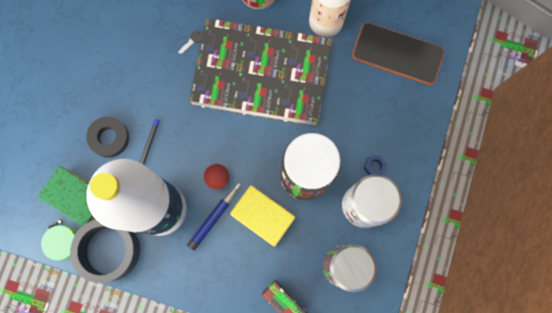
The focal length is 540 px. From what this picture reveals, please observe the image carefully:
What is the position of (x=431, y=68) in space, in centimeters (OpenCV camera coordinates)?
(27.0, -15.2, 93.4)

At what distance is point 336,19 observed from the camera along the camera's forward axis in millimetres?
884

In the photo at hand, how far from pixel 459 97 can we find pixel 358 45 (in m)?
0.790

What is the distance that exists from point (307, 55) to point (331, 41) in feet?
0.159

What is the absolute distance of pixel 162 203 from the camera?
0.701m

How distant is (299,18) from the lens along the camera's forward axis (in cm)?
95.7

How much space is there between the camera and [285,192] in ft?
2.957

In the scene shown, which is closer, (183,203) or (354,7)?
(183,203)

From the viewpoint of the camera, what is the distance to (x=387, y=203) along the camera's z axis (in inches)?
31.08

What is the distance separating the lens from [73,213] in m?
0.851

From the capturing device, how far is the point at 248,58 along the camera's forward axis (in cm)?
91.5

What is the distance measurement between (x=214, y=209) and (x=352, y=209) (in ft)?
0.757

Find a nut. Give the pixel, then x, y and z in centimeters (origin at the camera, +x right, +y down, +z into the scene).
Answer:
(378, 160), at (17.1, 0.6, 89.9)

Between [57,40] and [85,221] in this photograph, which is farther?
[57,40]

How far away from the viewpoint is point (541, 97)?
1260 mm

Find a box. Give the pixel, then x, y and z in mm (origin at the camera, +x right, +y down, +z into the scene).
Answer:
(286, 305), at (16, 219, 784)

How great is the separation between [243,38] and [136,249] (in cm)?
39.5

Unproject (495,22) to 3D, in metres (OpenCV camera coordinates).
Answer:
(0.676, -0.412, 1.661)
